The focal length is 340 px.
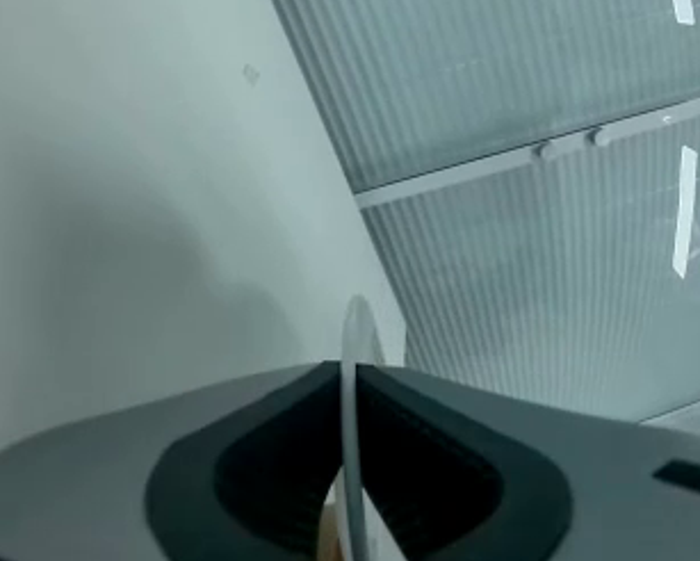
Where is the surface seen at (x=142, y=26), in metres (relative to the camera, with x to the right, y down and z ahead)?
(-0.139, -0.161, 0.165)

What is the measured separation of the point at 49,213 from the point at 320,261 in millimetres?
282

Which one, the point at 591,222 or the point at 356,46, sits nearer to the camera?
the point at 356,46

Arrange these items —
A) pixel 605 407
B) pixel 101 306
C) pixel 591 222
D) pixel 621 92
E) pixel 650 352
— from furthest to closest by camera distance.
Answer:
1. pixel 605 407
2. pixel 650 352
3. pixel 591 222
4. pixel 621 92
5. pixel 101 306

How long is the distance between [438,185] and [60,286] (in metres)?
0.54

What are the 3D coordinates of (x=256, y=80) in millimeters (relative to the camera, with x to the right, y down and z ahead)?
(-95, -196, 297)

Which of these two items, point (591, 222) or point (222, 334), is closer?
point (222, 334)

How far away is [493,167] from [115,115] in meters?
0.53

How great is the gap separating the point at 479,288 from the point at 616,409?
817mm

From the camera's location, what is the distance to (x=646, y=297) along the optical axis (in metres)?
0.69

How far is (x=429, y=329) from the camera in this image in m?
0.82

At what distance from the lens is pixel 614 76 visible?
1.361 ft

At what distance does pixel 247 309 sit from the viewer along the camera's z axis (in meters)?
0.25

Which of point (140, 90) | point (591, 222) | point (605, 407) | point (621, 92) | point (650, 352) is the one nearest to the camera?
point (140, 90)

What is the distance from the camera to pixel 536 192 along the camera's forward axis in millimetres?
565

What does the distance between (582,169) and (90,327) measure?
2.274 ft

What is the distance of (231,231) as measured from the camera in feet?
0.81

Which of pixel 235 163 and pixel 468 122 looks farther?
pixel 468 122

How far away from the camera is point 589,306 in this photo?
725 mm

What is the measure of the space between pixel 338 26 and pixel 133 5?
0.36 m

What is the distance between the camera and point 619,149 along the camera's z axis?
0.49 m

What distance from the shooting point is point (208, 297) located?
0.711 ft

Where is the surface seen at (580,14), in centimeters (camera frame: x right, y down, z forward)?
(35.9, -38.4, 36.4)
